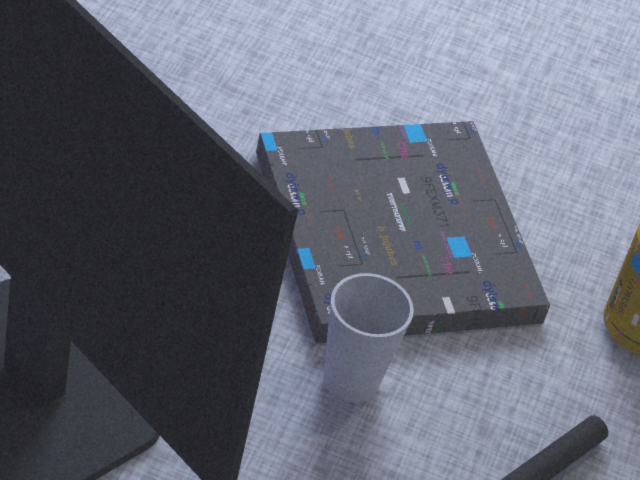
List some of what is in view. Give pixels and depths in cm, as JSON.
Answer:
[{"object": "cup", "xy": [355, 349], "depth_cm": 169.1}]

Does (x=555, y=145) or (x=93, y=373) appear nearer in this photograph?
(x=93, y=373)

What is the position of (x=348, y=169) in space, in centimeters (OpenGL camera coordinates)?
(2.8, 6.9, -191.7)

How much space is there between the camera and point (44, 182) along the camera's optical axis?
148.6 cm

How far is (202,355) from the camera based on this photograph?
141.1 cm

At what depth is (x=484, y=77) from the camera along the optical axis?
2087 mm

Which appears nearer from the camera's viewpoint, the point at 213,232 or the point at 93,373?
the point at 213,232

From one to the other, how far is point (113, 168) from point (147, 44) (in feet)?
2.15

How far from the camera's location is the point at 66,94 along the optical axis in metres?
1.41

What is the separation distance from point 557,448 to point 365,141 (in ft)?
1.29

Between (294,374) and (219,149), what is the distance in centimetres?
51.9

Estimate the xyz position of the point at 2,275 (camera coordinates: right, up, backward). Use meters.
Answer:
(-0.289, -0.032, -1.789)

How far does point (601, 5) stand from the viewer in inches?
86.75

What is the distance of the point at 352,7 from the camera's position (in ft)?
6.99

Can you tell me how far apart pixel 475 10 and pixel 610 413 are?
557mm

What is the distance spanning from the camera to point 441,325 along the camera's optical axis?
71.68 inches

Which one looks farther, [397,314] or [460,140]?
[460,140]

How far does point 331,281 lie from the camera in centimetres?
181.3
